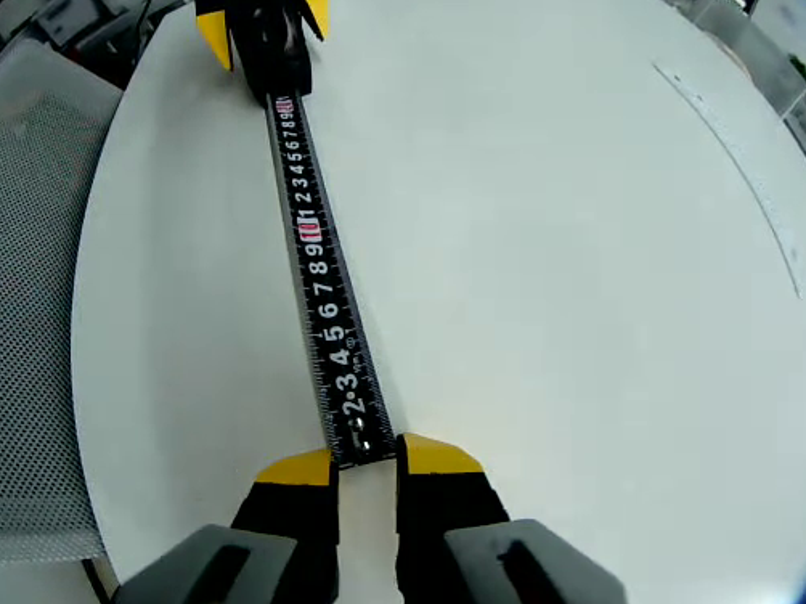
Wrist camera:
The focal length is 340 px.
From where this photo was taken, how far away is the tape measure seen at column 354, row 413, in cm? 11.6
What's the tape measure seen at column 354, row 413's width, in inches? 0.9
